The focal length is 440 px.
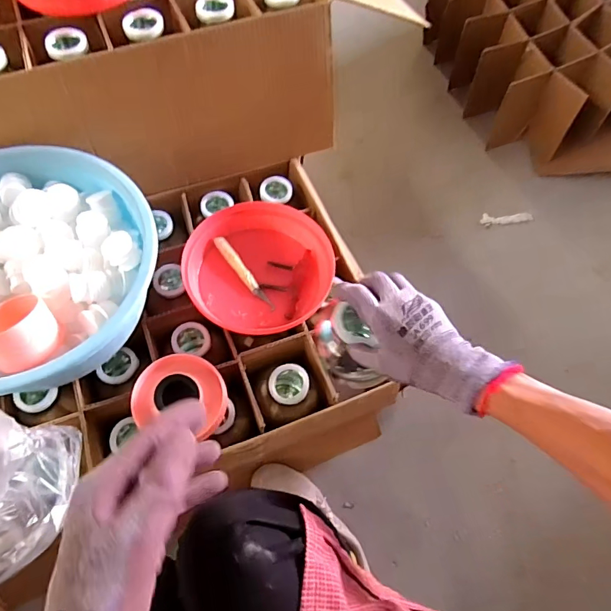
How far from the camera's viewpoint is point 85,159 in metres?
0.62

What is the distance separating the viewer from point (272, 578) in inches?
11.28

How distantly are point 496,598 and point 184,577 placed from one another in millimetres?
697

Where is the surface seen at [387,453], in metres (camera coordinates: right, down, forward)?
(0.152, 0.282, 0.826)

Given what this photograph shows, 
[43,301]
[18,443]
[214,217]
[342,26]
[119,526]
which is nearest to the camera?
[119,526]

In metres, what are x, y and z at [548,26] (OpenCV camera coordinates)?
(0.670, -0.775, 1.294)

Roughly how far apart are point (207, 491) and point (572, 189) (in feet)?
4.52

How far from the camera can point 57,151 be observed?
0.62 m

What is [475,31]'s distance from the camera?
1227 millimetres

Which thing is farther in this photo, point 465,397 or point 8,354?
point 8,354

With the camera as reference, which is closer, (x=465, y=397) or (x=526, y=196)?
(x=465, y=397)

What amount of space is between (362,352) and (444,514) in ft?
1.76

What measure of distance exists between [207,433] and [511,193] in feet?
3.88

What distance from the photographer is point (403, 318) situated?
15.65 inches

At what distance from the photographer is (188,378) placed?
0.59 metres

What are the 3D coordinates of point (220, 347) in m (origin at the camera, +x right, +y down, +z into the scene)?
(-0.142, 0.070, 0.710)

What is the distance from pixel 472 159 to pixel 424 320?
3.651 ft

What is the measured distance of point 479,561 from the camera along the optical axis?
77.9 centimetres

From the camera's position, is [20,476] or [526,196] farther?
[526,196]

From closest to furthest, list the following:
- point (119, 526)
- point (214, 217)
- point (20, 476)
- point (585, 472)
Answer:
point (119, 526) < point (585, 472) < point (20, 476) < point (214, 217)

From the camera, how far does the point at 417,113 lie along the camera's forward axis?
145.3cm

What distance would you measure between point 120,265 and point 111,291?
0.04 metres

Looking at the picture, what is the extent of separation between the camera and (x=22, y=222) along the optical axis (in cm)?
60.1
